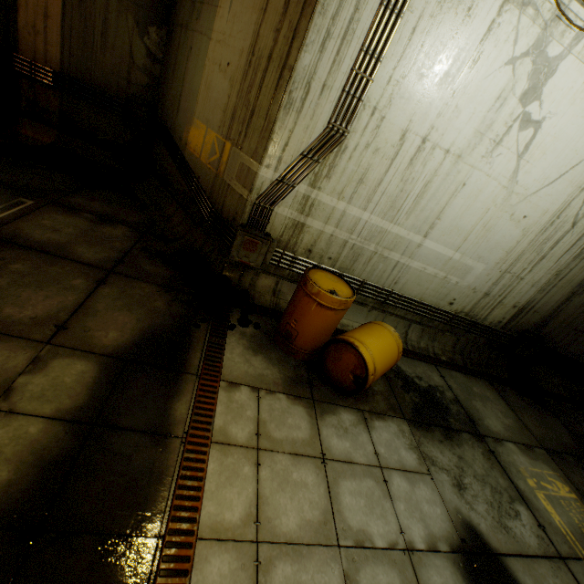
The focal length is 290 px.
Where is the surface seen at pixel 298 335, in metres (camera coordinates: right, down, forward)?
(0.10, 0.61, 4.09)

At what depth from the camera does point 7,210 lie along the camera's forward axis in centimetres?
434

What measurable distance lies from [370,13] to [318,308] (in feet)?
11.7

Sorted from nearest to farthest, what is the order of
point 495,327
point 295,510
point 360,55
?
point 295,510 < point 360,55 < point 495,327

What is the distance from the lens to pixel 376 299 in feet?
18.6

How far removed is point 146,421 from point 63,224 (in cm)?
374

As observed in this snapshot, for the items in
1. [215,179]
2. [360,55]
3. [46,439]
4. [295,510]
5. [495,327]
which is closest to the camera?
[46,439]

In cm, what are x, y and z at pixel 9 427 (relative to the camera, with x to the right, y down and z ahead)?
(-220, 105, 227)

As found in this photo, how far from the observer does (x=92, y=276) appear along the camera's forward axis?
3969mm

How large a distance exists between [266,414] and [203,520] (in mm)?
1179

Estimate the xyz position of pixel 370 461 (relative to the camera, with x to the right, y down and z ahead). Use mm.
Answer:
(906, 1966, 3391)

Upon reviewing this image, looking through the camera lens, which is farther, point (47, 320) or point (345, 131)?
point (345, 131)

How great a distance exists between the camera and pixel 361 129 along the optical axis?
4070mm

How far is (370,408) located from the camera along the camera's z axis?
13.5 ft

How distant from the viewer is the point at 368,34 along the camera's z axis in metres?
3.50

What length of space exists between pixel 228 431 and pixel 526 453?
499cm

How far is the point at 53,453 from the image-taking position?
2.25 metres

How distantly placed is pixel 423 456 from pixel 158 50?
873 centimetres

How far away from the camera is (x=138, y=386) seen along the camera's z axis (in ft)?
9.74

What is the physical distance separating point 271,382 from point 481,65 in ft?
16.2

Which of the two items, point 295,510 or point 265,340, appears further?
point 265,340

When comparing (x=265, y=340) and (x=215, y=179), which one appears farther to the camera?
(x=215, y=179)

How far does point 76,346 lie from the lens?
304 cm
